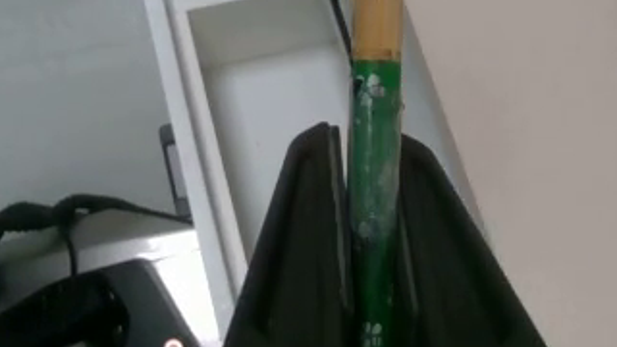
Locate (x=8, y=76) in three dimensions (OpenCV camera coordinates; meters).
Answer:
(-0.558, -0.182, 1.176)

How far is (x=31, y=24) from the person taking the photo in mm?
1200

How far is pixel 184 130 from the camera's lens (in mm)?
578

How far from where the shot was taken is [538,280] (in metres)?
0.32

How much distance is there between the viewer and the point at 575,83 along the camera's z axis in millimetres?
351

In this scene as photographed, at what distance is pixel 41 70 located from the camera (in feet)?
3.86

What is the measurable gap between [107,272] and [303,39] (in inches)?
16.73

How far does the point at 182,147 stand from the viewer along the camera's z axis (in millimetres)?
576

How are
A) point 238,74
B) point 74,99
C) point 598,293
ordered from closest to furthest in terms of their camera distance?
point 598,293, point 238,74, point 74,99

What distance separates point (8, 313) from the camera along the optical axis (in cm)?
85.9

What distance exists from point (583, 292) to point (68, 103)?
1.04m

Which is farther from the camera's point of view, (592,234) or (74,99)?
(74,99)

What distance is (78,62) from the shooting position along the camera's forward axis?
46.36 inches

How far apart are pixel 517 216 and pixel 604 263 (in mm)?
51

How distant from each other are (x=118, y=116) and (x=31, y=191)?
0.20m

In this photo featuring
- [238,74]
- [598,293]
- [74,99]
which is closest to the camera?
[598,293]

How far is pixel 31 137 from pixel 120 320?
0.44m

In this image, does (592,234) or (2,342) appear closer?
(592,234)

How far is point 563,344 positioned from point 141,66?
1.00 m

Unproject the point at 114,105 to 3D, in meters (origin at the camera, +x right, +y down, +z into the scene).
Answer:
(-0.353, -0.126, 1.155)

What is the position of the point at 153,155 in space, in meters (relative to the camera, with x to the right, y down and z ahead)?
(-0.277, -0.034, 1.132)

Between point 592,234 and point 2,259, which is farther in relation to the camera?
point 2,259

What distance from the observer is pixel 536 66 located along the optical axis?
13.79 inches
